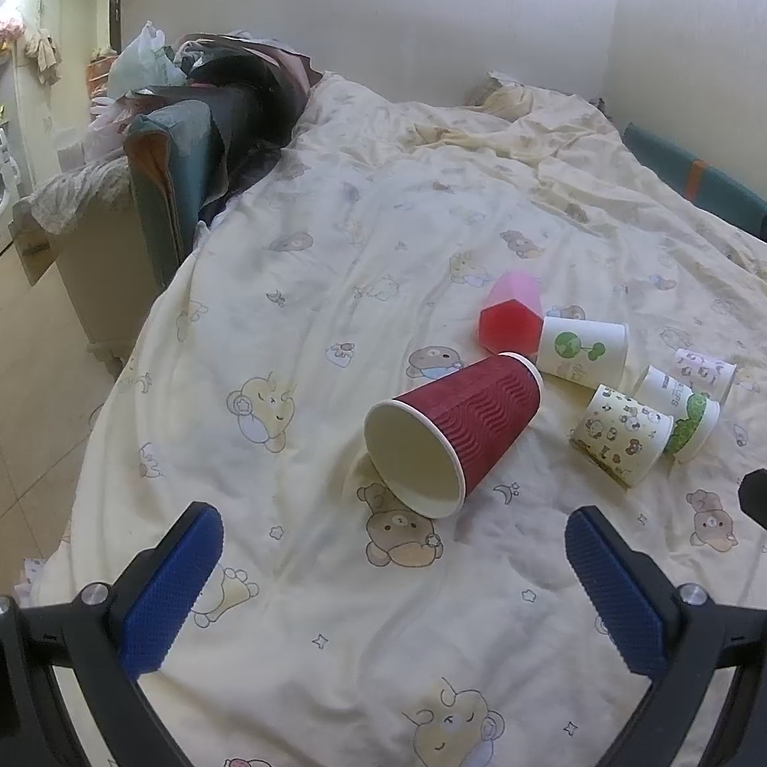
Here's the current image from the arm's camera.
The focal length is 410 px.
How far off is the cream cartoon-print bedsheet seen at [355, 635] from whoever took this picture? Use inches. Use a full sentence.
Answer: The depth of the cream cartoon-print bedsheet seen at [355, 635] is 7 inches.
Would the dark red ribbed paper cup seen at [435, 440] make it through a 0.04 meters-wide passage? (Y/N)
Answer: N
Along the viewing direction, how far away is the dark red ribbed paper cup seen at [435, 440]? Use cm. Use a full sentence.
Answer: The distance between the lens and the dark red ribbed paper cup seen at [435, 440] is 22 centimeters.
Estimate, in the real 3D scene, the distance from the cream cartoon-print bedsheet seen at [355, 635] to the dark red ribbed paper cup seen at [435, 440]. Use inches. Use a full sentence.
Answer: The real-world distance between the cream cartoon-print bedsheet seen at [355, 635] and the dark red ribbed paper cup seen at [435, 440] is approximately 5 inches.
